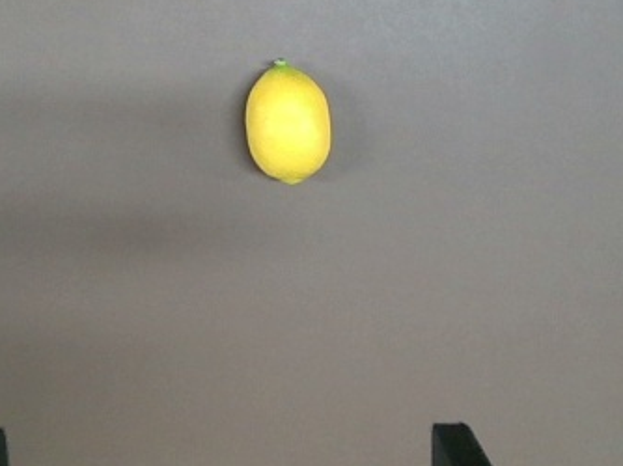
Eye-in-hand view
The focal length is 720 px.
<question>Follow the gripper's pointing line: does it get within 4 centimeters of the lemon at column 290, row 123? Write 1 for yes and 0 for no.</question>
<answer>0</answer>
<question>Would the gripper still be short of the lemon at column 290, row 123 after advancing 20 centimeters in the direction it points? Write 1 for yes and 0 for no.</question>
<answer>1</answer>
